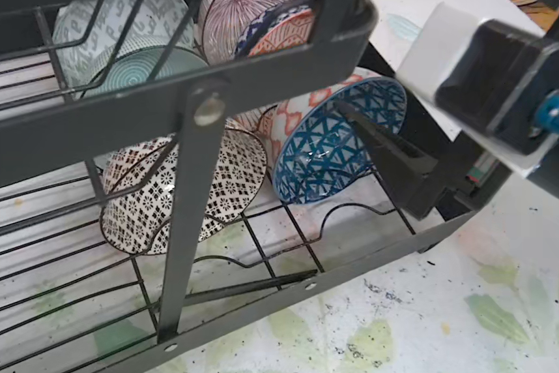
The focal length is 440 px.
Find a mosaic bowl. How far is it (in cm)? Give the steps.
Location: (318, 159)
Edge pixels: (269, 165), (406, 103)
Size in pixels = sqrt((406 - 269)**2 + (165 - 103)**2) = 150 px
True size ~ 12.0 cm
Distance from the camera = focal length * true size / size in pixels = 440 * 12.0 / 150 = 35.2 cm
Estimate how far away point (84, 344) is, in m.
0.301
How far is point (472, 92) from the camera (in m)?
0.146
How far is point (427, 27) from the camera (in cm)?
15.7
